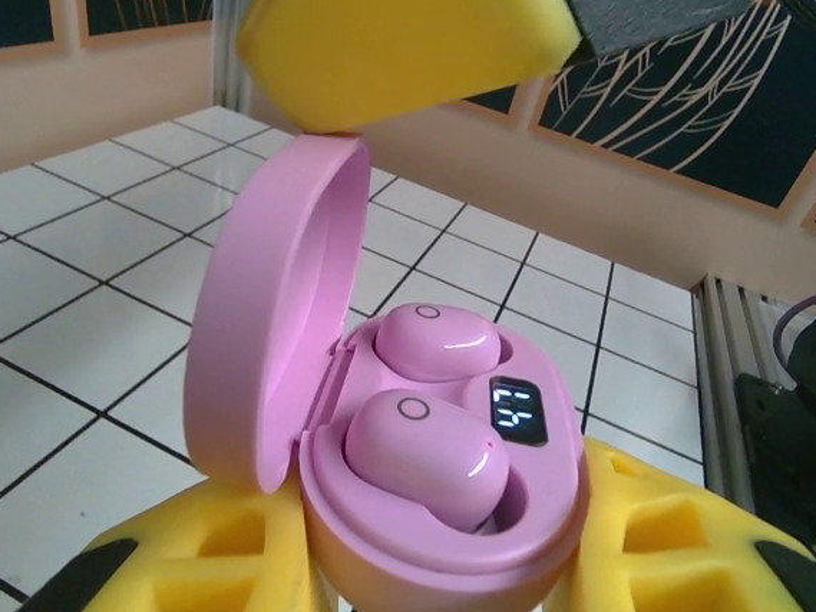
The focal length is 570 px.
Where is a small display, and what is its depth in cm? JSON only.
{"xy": [516, 412], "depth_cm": 8.5}
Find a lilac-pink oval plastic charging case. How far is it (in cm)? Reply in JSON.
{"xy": [290, 399], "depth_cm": 8.1}
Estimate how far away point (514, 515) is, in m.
0.07
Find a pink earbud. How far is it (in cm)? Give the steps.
Position in the image: (415, 445)
Edges: (356, 414), (502, 491)
Apparent size = √((502 − 356)² + (491 − 414)²) = 165 px
Physical size ≈ 2.0 cm
Distance from the camera = focal length × physical size ÷ apparent size = 570 × 2.0 ÷ 165 = 6.9 cm
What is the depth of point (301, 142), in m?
0.07
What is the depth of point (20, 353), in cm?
38.6
